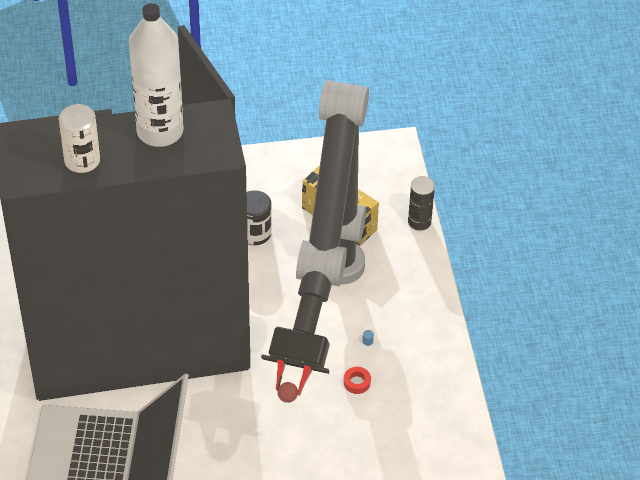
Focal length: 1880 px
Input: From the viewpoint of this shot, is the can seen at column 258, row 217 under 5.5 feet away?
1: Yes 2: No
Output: 2
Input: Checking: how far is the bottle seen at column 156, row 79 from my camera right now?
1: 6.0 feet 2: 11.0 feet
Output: 2
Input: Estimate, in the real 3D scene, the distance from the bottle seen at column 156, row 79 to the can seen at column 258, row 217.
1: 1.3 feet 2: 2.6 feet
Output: 2
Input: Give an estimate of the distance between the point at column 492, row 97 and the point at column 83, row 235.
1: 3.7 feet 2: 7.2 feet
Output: 2
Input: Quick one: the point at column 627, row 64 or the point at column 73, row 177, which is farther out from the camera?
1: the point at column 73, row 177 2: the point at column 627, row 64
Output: 2
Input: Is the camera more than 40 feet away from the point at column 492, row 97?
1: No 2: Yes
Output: 1
